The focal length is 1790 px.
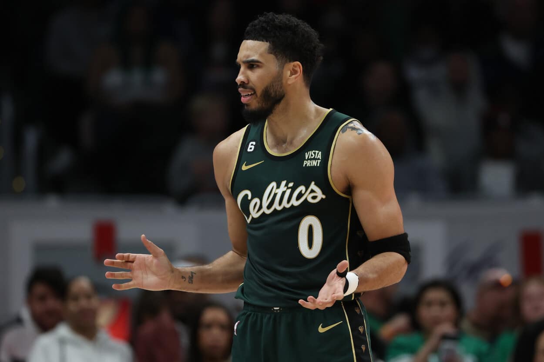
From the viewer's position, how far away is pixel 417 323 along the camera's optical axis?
623 inches

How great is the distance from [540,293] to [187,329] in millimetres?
3079

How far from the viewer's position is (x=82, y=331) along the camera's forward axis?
14594mm

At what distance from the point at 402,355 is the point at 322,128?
7444mm

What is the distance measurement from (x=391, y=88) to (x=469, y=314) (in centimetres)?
559

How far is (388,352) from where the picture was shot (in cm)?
1559

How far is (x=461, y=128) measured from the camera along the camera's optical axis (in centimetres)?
2214

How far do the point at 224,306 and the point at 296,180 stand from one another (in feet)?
21.5

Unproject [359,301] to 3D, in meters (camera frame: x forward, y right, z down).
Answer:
(8.25, 0.40, 0.56)

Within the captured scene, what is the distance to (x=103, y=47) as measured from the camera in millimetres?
21687

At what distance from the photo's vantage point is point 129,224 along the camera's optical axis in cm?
1761

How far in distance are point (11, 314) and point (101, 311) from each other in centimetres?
86

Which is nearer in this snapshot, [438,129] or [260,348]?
[260,348]

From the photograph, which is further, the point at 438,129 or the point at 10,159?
the point at 438,129

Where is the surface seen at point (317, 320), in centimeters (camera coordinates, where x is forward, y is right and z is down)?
(795, 20, 62)

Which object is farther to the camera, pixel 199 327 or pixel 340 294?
pixel 199 327

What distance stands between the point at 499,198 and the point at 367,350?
10.8 metres

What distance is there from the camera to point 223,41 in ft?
75.5

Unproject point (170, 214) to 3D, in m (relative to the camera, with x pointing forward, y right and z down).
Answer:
(17.69, -1.00, 0.33)

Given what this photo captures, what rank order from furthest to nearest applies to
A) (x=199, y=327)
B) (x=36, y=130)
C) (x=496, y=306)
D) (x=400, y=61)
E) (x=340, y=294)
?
(x=400, y=61) → (x=36, y=130) → (x=496, y=306) → (x=199, y=327) → (x=340, y=294)

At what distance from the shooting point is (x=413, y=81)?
23156 mm

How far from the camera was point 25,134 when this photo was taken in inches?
751

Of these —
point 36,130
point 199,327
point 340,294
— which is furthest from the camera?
point 36,130
